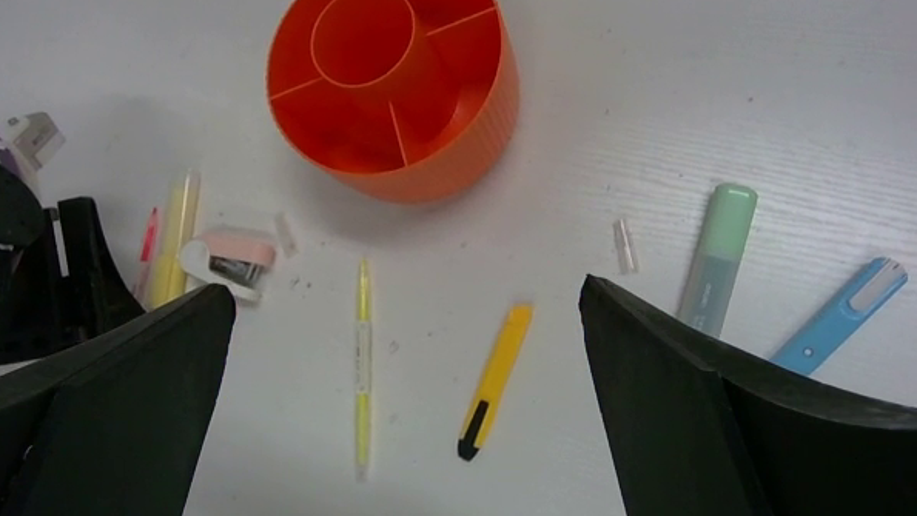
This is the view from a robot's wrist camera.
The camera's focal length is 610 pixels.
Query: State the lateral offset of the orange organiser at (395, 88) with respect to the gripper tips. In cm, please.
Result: Left by 1.1 centimeters
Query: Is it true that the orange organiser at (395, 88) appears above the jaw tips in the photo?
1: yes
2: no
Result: 1
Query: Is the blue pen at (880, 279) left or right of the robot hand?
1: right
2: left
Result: 1
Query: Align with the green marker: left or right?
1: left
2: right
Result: 2
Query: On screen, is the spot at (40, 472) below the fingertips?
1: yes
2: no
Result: 1
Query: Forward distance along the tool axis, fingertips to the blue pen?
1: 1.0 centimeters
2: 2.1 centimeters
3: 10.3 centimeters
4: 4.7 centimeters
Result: 3
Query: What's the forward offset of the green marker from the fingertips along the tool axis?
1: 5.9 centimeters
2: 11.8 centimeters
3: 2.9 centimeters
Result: 2
